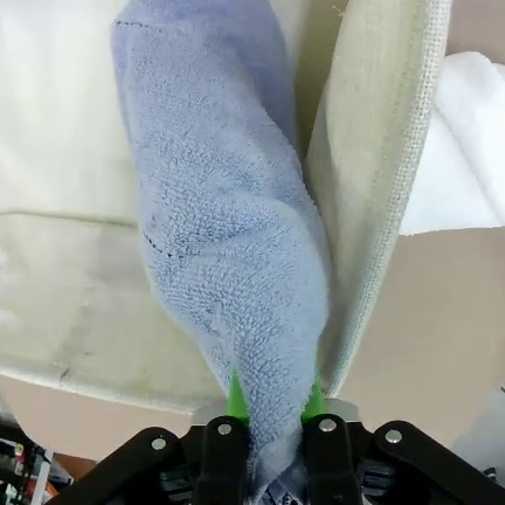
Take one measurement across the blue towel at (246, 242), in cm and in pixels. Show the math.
Actual size ≈ 6.4 cm
Edges: (146, 263), (322, 228)
Size in pixels = √((322 − 146)² + (263 − 228)²) = 179 px
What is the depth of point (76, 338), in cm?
21.7
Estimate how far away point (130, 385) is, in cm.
19.9
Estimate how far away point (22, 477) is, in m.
2.04
